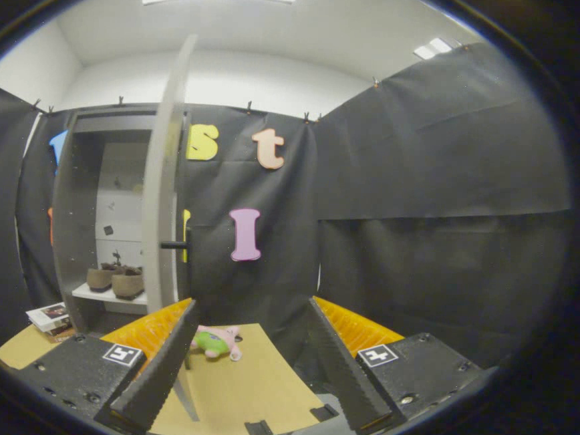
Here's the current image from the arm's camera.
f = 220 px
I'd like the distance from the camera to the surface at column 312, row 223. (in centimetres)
The depth is 124.1 centimetres.

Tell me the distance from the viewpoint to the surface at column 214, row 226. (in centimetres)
That's 103.4 centimetres.

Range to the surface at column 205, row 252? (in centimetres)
Its depth is about 101.2 centimetres.

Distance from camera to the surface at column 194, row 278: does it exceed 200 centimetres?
No

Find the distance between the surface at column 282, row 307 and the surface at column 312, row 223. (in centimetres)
Roughly 59.2 centimetres.

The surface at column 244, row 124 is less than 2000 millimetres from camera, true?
Yes

